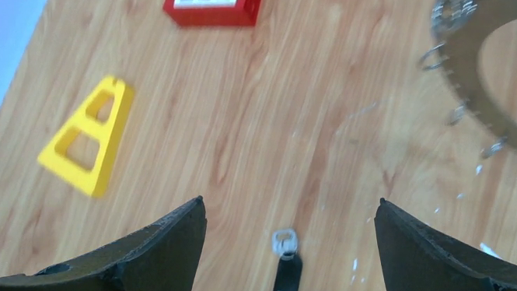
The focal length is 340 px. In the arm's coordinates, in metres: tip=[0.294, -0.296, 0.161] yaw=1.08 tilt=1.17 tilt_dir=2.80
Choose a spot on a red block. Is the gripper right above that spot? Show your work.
Red block: pixel (208, 0)
Spot straight below the gripper: (345, 229)
Gap right in the image ≈ -0.125 m
Gap up in the image ≈ 0.226 m
Image right, in the arm's axes = (cos(yaw), sin(yaw)) = (cos(1.08), sin(1.08)) = (0.471, 0.882)
Image up, in the arm's axes = (-sin(yaw), cos(yaw)) = (-0.882, 0.471)
Move = gap right × image right + gap up × image up = -0.125 × (0.471, 0.882) + 0.226 × (-0.882, 0.471) = (-0.258, -0.004) m
New position = tip + move = (0.294, -0.296) + (-0.258, -0.004) = (0.036, -0.300) m
Distance to move = √((-0.258)² + (-0.004)²) = 0.258 m
Lined up (within 0.02 m)? 0.258 ≥ 0.02, so no
